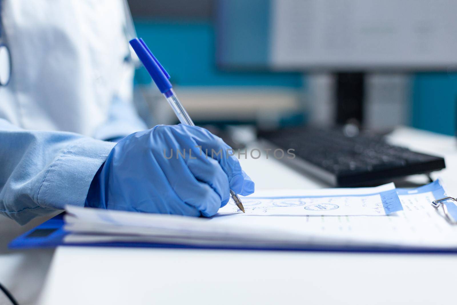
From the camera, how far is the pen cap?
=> 443 mm
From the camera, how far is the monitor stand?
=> 1105 mm
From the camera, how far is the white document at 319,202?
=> 439 mm
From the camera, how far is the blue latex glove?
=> 405 mm
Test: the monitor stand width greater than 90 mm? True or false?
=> false
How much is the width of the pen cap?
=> 12 mm
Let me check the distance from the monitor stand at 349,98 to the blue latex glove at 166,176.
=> 768 mm
